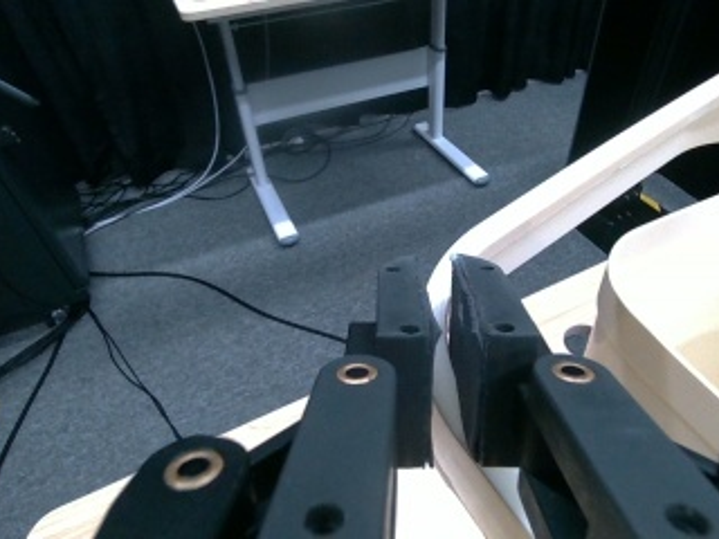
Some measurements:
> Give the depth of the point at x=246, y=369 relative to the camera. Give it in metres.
1.284
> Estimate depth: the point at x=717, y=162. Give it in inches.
55.4
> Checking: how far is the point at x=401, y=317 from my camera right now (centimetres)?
8.4
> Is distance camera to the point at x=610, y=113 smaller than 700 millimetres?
no
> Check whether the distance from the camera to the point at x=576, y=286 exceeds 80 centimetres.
no
